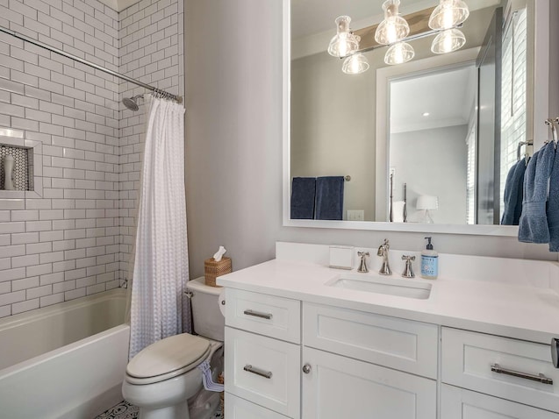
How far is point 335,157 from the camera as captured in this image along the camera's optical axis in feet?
5.22

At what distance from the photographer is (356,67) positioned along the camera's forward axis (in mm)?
1530

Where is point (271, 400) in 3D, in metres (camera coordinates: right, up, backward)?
(-0.03, -0.74, -1.12)

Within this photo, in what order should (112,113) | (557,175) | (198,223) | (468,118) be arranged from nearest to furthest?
(557,175), (468,118), (198,223), (112,113)

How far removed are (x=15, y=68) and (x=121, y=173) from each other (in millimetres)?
957

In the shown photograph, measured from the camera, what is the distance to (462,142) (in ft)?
4.22

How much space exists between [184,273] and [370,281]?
1.29 metres

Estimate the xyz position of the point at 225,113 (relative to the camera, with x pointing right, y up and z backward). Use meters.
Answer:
(-0.36, 0.64, -1.93)

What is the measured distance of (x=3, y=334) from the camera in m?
1.78

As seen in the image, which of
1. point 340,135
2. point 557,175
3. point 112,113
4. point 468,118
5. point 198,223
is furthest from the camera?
point 112,113

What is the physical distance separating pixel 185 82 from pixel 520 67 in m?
1.95

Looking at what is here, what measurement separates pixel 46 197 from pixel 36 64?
0.93m

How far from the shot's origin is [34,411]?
139cm

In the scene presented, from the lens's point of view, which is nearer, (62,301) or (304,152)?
(304,152)

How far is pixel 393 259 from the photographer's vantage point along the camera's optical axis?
4.52ft

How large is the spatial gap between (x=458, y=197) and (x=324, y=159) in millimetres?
683

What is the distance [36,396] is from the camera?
1.39 metres

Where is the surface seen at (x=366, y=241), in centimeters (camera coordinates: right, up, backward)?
(45, -17, -148)

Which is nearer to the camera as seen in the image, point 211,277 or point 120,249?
point 211,277

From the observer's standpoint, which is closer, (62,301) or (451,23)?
(451,23)

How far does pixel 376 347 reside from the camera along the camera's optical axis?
0.93 m

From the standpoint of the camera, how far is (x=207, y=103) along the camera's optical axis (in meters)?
2.00

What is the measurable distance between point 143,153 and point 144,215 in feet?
1.29
